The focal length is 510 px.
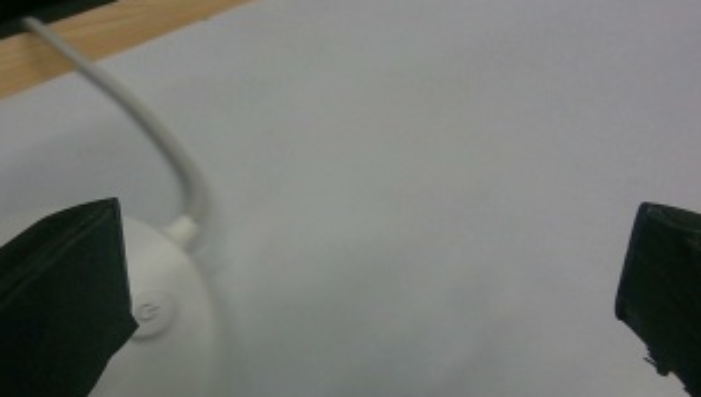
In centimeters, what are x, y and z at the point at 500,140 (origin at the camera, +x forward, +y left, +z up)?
(25.2, -7.3, 2.9)

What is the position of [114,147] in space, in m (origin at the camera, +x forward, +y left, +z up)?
(0.235, 0.113, 0.024)

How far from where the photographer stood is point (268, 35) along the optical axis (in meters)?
0.30

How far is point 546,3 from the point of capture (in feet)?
1.13

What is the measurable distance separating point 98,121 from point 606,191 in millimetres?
245

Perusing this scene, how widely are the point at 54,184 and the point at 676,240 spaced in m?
0.23

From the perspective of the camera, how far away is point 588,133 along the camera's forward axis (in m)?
0.26

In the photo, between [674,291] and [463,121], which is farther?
[463,121]

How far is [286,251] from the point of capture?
0.662 ft

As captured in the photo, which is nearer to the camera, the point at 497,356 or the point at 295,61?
the point at 497,356

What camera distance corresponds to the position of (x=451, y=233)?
0.21 metres

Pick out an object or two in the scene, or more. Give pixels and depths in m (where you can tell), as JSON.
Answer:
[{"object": "power button", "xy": [152, 300], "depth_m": 0.150}, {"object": "white cord", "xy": [147, 119]}]

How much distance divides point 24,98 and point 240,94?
11.4 centimetres

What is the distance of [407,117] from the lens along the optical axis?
0.26m

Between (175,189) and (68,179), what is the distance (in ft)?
0.16

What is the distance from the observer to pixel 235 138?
24.5cm

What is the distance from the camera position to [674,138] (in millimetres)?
259

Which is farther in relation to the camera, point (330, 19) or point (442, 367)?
point (330, 19)
